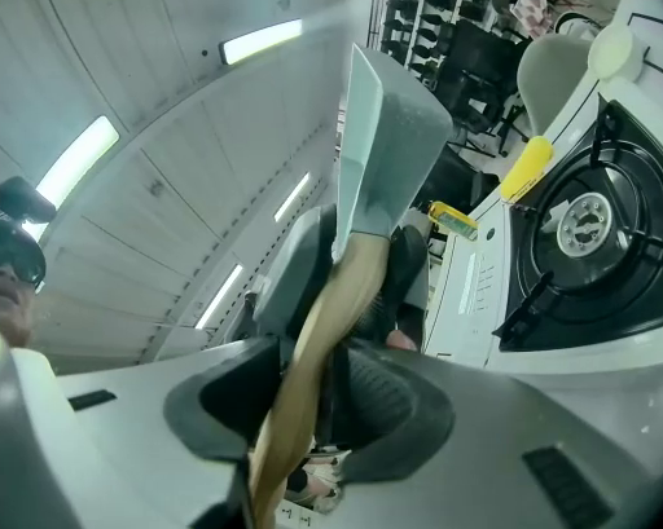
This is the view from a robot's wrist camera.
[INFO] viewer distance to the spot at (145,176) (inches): 43.7
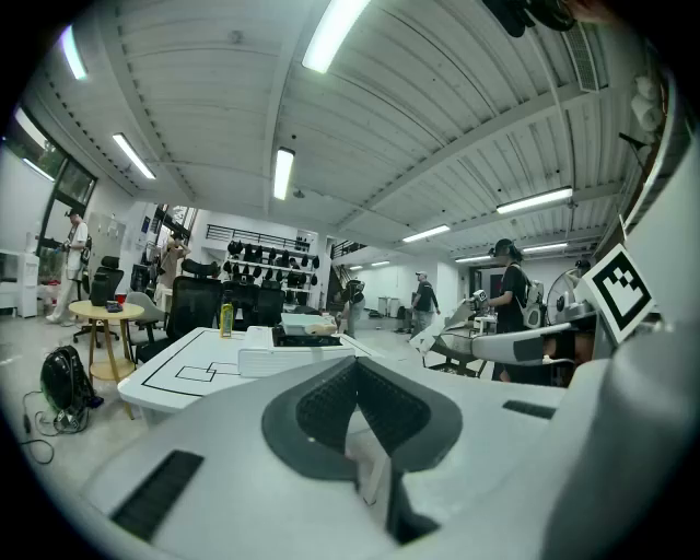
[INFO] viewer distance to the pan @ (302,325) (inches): 17.8
